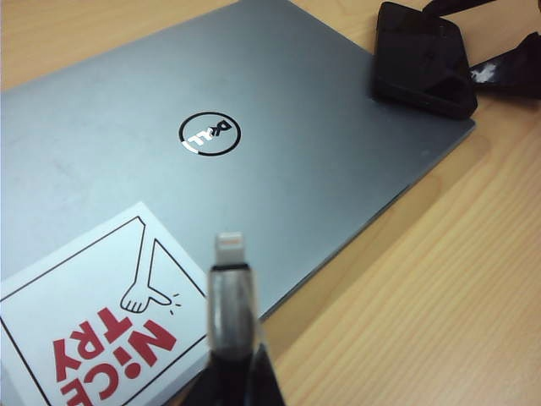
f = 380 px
> Gripper needs to face the silver laptop @ (237, 118). What's the shift across and up/down?
You point straight at the silver laptop @ (237, 118) after moving 0.02 meters to the left and 0.00 meters up.
> Tell me the along-axis distance from the gripper's tips to the phone @ (421, 67).
The fingertips would draw even with the phone @ (421, 67) after a forward move of 0.25 meters.
> How far is it, along the gripper's heading, from the fingertips to the silver laptop @ (237, 118)?
In the pointing direction, the distance still to close between the jaws and the silver laptop @ (237, 118) is 0.20 meters.
> is the white sticker @ (104, 319) left of the jaws
(yes/no)
yes
> Robot self-check: advance 0.05 meters in gripper direction; still short of the white sticker @ (104, 319)? (yes/no)
yes
> Vertically, in the tool's frame, how far is it from the tool tip's line to the phone @ (421, 67)?
In the gripper frame, the vertical correction needed to align with the phone @ (421, 67) is 0.03 meters up.
> I need to center on the phone @ (421, 67). Shift left or right?
From the hand's current position, the phone @ (421, 67) is to the right.
